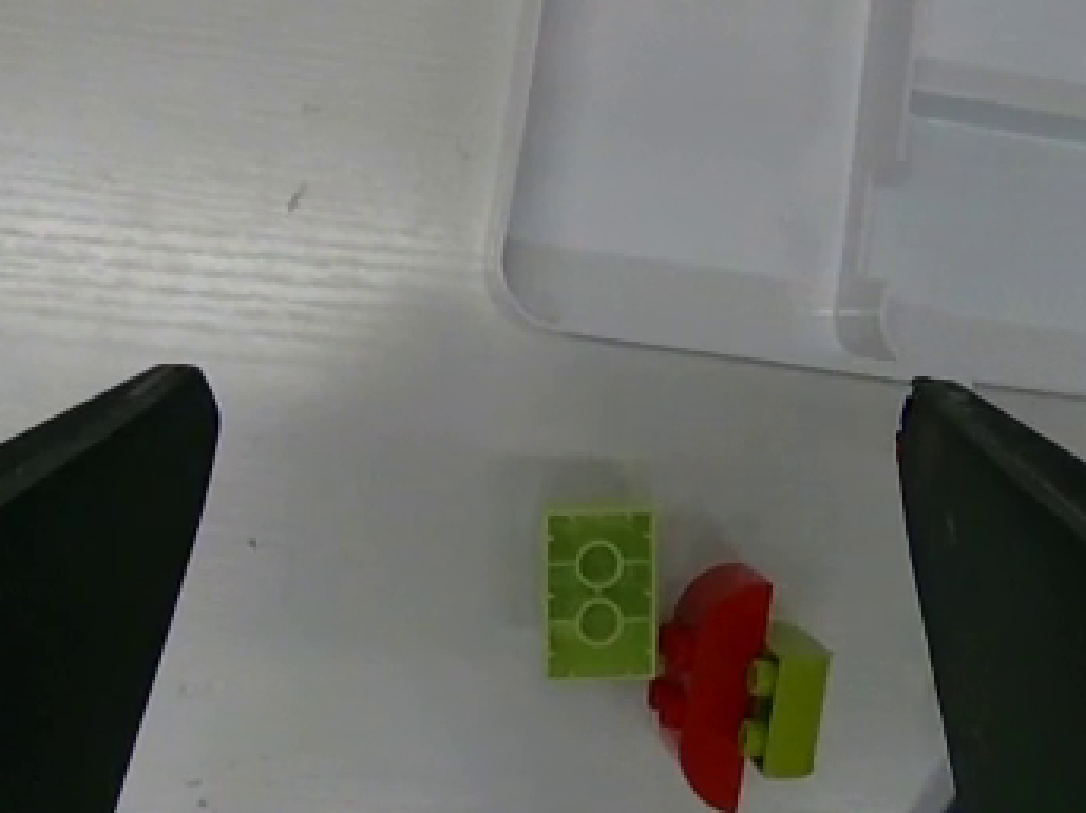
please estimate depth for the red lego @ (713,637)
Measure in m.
Its depth is about 0.336 m.
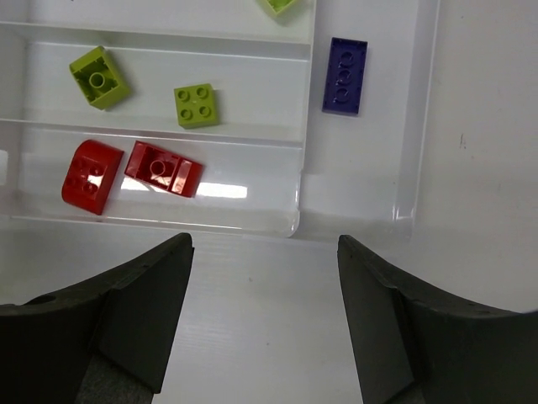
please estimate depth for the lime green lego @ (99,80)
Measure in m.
Its depth is about 0.286 m.
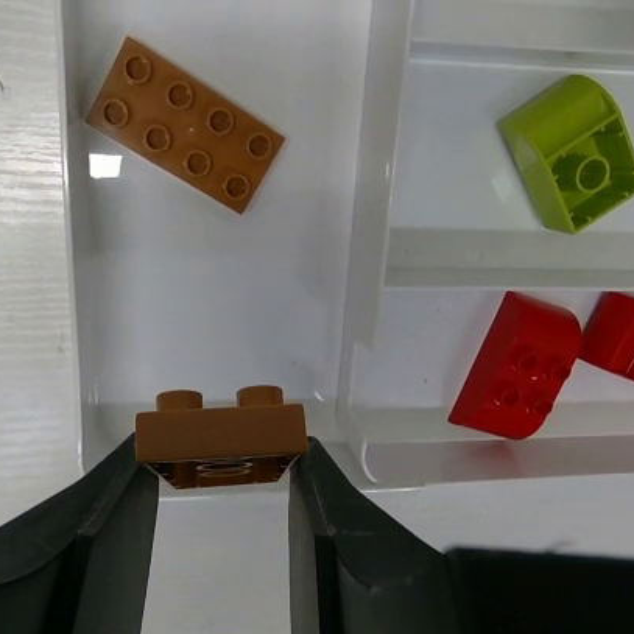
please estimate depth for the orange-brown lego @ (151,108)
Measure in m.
Its depth is about 0.210 m.
